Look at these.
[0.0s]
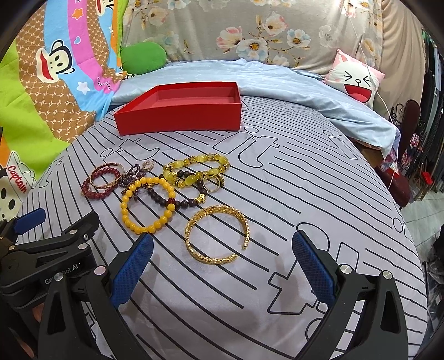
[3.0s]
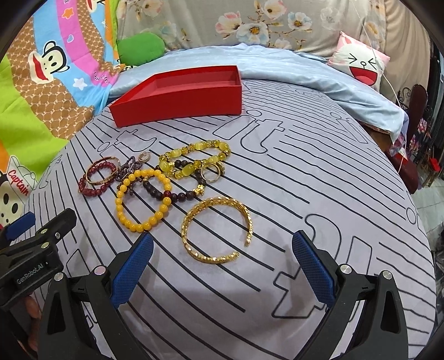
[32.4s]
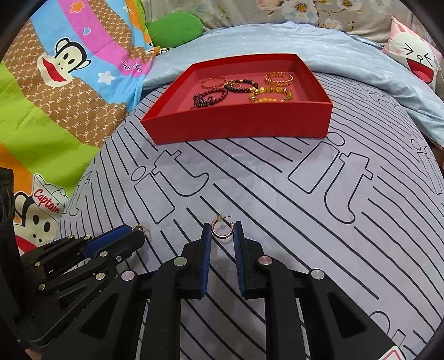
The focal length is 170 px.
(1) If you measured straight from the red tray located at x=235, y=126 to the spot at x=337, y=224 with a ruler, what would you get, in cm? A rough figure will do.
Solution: 15
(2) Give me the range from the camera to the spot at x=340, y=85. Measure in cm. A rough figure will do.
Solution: 24
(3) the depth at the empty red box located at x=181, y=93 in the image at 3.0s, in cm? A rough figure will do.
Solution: 23
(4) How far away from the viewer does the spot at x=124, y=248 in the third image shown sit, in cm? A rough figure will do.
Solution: 12
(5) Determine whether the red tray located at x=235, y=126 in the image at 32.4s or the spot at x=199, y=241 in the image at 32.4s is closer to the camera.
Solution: spot at x=199, y=241 in the image at 32.4s
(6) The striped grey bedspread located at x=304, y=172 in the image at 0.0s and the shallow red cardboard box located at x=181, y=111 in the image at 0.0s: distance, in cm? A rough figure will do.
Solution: 22
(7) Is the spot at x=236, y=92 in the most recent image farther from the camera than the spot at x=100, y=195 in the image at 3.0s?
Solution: yes
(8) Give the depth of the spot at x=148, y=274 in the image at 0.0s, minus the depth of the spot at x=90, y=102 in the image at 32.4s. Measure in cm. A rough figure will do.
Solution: -20
